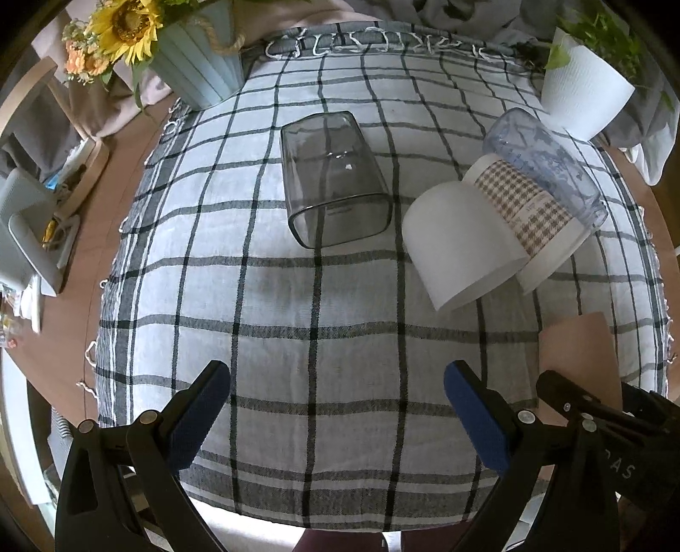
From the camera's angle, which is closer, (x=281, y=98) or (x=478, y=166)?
(x=478, y=166)

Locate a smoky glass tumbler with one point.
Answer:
[336,178]

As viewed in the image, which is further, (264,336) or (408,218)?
(264,336)

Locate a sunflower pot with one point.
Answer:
(195, 59)

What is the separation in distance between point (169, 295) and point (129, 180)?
0.23m

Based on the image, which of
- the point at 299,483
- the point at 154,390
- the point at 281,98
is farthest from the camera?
the point at 281,98

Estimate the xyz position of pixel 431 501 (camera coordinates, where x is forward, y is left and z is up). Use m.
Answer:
(0.129, -0.067, -0.151)

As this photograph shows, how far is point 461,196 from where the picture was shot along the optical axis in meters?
0.13

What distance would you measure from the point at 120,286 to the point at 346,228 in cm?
23.9

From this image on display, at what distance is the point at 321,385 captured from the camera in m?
0.16

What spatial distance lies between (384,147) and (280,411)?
238 millimetres

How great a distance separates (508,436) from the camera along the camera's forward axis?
5.6 centimetres

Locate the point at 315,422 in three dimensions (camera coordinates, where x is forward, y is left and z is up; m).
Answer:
(0.157, 0.014, -0.089)

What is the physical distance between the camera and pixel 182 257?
20.4 centimetres

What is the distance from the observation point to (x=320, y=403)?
161 millimetres

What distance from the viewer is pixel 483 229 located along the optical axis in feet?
0.38

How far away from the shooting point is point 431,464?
0.456 ft

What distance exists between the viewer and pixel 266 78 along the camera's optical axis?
0.28 m

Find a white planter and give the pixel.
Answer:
(582, 97)

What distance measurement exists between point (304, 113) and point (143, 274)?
242 mm
